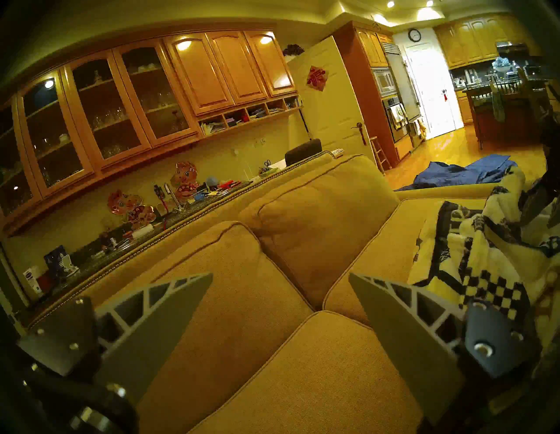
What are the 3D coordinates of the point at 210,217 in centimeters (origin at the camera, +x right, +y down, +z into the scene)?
(-22.5, -0.1, 68.4)

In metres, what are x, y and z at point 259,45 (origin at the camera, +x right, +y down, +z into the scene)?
(-0.221, -1.890, 2.109)

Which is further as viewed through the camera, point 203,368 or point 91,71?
point 91,71

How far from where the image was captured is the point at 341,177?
2.430ft

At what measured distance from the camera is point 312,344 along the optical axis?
387 millimetres

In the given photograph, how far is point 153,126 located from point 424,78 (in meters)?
5.145

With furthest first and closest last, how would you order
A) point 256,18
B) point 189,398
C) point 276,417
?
point 256,18 → point 189,398 → point 276,417

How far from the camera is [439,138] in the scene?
3.873 meters

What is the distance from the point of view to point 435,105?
396.6 centimetres

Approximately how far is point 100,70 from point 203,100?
87.1 centimetres

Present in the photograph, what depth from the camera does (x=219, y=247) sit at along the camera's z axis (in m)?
0.491

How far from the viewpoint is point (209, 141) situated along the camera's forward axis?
6.725ft

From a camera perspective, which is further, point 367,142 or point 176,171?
point 367,142

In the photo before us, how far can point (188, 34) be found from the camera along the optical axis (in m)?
1.634

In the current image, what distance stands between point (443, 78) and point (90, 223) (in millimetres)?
6208

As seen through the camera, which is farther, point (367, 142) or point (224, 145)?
point (367, 142)

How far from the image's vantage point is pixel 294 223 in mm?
599

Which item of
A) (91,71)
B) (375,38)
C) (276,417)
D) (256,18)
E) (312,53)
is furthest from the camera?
(375,38)

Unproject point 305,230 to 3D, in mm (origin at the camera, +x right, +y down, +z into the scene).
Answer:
(75, 37, 601)

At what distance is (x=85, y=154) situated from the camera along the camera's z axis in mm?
1247

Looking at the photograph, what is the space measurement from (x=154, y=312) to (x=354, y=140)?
292.8 cm

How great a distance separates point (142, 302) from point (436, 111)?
5698 mm

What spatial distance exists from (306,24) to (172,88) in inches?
82.41
